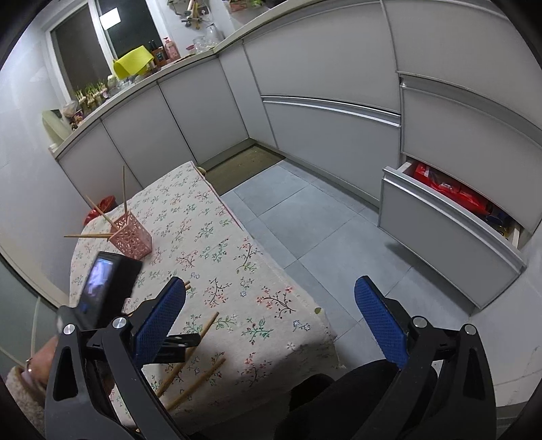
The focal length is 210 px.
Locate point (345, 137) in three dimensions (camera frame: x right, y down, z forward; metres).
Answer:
(0.243, -0.274, 0.616)

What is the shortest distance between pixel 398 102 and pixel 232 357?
0.592 metres

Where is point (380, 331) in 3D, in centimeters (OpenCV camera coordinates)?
(4.9, 4.9, 7.5)

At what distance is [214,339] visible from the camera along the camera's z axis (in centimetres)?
25.8

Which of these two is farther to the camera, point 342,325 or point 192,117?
point 192,117

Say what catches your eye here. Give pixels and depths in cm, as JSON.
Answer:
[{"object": "grey tiled floor", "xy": [305, 217], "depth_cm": 81.9}, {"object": "holder", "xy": [130, 235], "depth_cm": 40.2}]

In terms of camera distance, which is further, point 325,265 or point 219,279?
point 325,265

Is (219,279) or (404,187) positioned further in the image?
(404,187)

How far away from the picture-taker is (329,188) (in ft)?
2.947

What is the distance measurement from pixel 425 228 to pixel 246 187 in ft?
2.859

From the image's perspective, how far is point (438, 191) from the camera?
1.203ft

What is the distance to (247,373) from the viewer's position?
21.5 centimetres

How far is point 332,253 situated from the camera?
671 mm

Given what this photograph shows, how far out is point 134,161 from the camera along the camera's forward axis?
104.1 centimetres

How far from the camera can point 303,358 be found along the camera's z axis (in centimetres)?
24.0

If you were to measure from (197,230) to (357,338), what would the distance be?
49.4 cm

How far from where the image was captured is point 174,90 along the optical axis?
946 mm

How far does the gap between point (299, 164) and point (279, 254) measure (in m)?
0.519
